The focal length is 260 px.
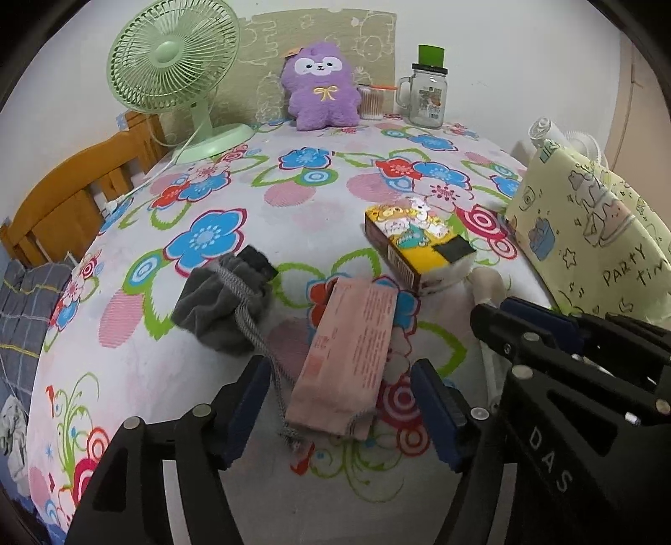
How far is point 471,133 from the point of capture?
437mm

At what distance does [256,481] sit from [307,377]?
6.0 cm

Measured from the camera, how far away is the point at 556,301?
147 millimetres

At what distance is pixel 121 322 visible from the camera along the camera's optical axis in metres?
0.152

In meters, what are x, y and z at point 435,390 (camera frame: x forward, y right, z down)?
(0.083, 0.035, 0.035)

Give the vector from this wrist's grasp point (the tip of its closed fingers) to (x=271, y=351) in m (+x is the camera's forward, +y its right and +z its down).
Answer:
(0.006, -0.037, -0.003)

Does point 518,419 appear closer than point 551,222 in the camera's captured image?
Yes

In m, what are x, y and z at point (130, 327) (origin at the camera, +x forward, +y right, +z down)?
(0.149, -0.159, 0.026)

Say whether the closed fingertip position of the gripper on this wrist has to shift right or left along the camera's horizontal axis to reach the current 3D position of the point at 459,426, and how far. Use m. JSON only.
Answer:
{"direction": "right", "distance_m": 0.037}

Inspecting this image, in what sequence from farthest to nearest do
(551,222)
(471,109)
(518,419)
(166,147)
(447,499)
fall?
(471,109) → (166,147) → (551,222) → (447,499) → (518,419)

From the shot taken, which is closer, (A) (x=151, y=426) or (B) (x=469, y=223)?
(A) (x=151, y=426)

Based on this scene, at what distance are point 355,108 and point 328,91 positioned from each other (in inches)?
2.56

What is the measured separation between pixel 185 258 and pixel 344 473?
19.9 centimetres

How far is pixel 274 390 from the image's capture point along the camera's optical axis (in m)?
0.125

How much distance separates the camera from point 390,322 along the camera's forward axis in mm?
140

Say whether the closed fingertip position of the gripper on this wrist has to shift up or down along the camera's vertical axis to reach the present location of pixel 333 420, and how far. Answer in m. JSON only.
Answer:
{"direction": "down", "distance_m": 0.024}

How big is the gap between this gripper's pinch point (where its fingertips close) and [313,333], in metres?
0.024

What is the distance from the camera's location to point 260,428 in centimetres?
11.2

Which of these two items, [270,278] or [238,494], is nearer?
[238,494]

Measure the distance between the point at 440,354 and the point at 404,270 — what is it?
0.055 m

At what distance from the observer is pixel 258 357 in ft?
0.336

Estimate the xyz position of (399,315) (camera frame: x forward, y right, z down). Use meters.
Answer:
(0.152, 0.037, 0.013)

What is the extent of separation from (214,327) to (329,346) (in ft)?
0.206

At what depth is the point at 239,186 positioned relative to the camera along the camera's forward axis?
267mm

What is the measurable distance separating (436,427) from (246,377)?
0.071 metres

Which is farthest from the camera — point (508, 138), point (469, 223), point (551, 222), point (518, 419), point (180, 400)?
point (508, 138)

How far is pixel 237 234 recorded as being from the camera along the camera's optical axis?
208 mm
